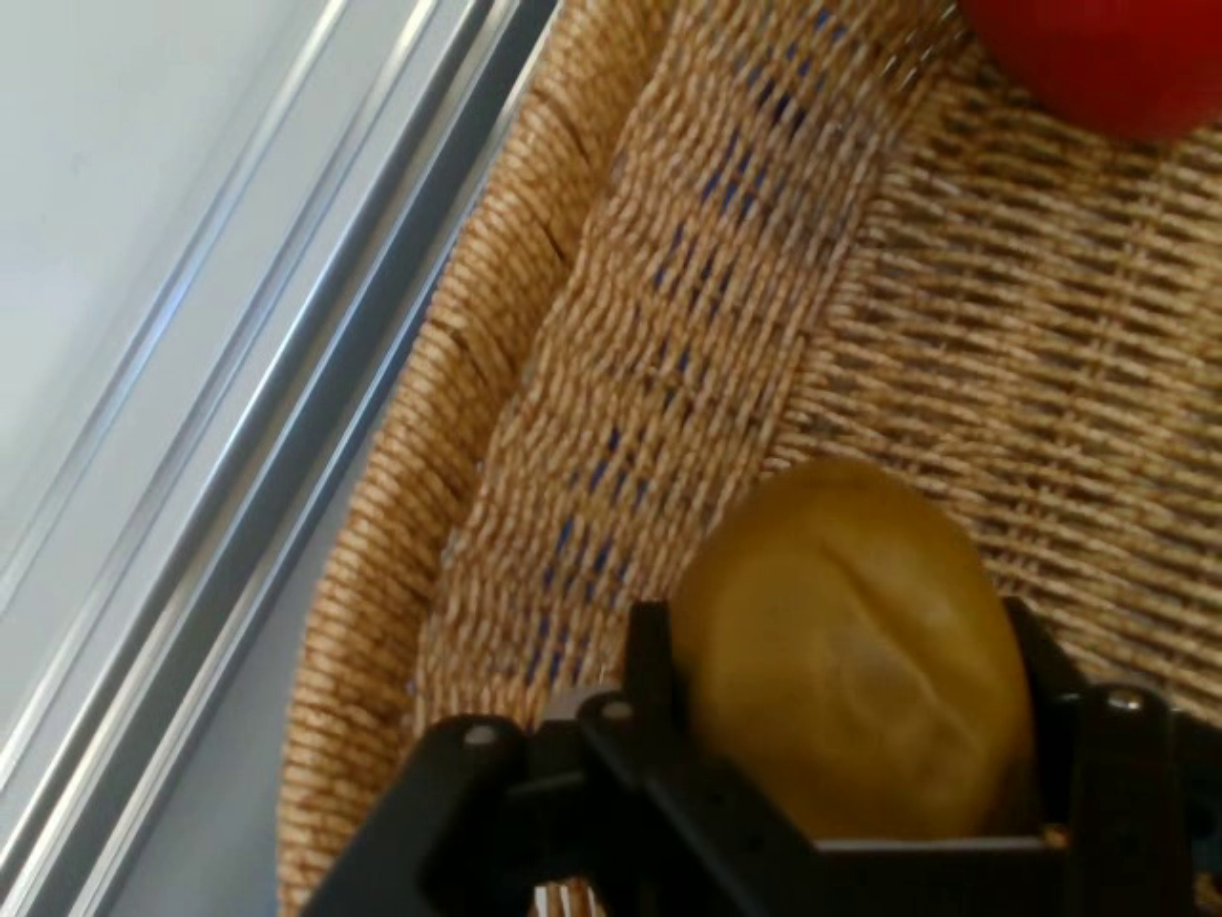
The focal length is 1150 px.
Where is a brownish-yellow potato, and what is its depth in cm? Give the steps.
Pixel: (850, 663)
Edge pixels: (680, 673), (1012, 634)
Span in pixels = sqrt((1012 - 680)**2 + (673 - 634)**2) = 334 px
Real span ~ 4.4 cm
Depth = focal length * real span / span in pixels = 1150 * 4.4 / 334 = 15.1 cm
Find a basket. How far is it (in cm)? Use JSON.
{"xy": [778, 234], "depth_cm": 23.9}
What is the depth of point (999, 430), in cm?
22.4
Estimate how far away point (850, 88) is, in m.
0.243
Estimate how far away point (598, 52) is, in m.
0.200
